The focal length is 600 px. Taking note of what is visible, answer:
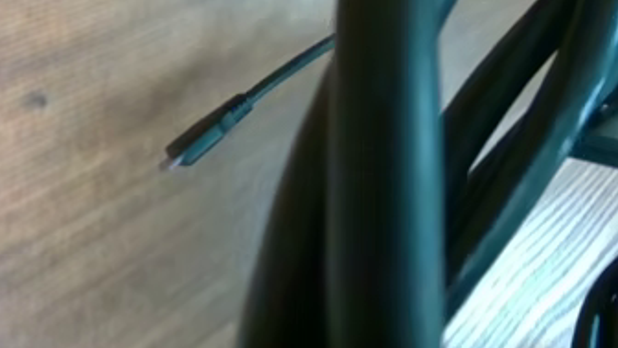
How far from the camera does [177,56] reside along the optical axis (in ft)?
0.838

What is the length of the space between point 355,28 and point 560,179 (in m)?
0.402

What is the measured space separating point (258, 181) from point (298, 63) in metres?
0.060

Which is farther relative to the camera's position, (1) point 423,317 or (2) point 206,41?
(2) point 206,41

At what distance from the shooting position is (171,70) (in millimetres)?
255

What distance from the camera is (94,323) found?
24.4 centimetres

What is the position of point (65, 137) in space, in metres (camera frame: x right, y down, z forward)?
(-0.092, -0.015, 0.233)

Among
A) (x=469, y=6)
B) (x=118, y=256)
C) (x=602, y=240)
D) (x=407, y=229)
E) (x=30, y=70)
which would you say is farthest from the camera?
(x=602, y=240)

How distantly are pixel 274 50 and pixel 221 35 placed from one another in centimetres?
2.8

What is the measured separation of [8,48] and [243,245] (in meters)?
0.126

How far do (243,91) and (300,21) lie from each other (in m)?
0.048

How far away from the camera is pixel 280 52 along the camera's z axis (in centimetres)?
28.5

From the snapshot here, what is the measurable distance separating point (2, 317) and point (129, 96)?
9.2cm

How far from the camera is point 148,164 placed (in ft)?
0.825

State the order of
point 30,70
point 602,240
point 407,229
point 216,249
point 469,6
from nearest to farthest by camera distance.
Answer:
point 407,229, point 30,70, point 216,249, point 469,6, point 602,240

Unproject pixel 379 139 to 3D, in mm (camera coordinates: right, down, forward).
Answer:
(8, -4, 64)

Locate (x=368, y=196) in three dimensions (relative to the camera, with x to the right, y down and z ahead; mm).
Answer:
(6, 2, 63)

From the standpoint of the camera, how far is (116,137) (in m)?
0.243

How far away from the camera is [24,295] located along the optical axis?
229mm

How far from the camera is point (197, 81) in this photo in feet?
0.859

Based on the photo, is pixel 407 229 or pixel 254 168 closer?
pixel 407 229

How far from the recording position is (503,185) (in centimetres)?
9.1

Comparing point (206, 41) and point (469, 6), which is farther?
point (469, 6)
